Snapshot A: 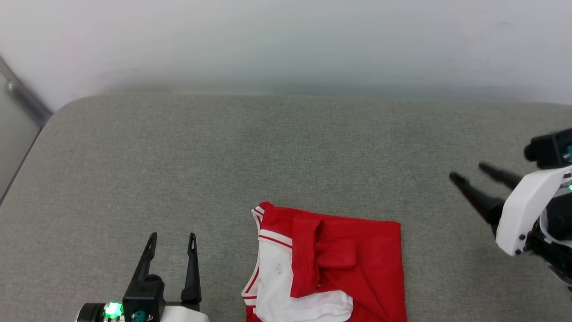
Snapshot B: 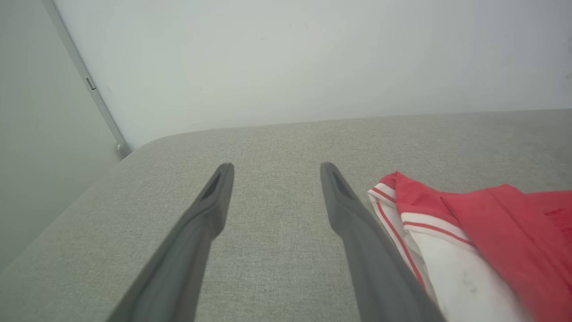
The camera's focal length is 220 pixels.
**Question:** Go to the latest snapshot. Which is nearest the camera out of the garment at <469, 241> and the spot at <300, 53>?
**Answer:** The garment at <469, 241>.

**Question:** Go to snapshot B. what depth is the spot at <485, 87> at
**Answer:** 58.7 cm.

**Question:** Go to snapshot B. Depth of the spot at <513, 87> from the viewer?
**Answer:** 58.0 cm.

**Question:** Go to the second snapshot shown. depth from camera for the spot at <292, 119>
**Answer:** 68.7 cm.

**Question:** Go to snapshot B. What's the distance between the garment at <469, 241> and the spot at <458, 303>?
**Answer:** 5.5 cm.

